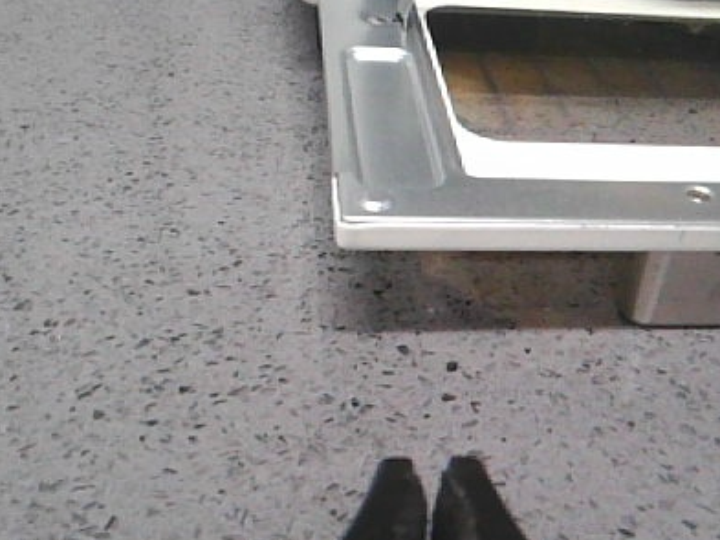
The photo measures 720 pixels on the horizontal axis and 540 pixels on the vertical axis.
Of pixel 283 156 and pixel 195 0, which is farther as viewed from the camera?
pixel 195 0

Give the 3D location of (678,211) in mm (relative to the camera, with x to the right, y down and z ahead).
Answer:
(71, -13, 196)

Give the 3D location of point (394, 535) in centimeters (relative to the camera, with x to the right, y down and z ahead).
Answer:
(0.4, 2.7, 9.1)

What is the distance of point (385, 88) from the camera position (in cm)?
23.3

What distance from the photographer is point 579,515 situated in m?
0.170

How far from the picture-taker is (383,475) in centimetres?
10.4

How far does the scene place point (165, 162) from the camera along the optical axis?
277 millimetres

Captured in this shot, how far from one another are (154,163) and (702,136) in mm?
181

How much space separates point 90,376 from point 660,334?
132 mm

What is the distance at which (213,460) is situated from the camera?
0.181 m

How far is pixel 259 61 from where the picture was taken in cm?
34.2

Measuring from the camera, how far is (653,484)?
0.177m

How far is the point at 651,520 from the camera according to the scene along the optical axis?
17.0 centimetres

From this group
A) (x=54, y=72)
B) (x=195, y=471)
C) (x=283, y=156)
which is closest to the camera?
(x=195, y=471)

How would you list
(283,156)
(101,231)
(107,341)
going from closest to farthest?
(107,341) → (101,231) → (283,156)

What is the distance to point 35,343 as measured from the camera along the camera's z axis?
20.8 cm

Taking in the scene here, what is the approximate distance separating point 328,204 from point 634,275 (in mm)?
92

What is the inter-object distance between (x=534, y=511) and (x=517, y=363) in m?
0.042

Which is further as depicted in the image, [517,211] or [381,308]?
[381,308]

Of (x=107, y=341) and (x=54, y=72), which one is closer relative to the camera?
(x=107, y=341)

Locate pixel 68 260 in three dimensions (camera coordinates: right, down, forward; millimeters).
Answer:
(-73, -2, 234)

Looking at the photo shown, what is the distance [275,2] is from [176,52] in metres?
0.068

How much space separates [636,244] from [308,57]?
0.190 meters
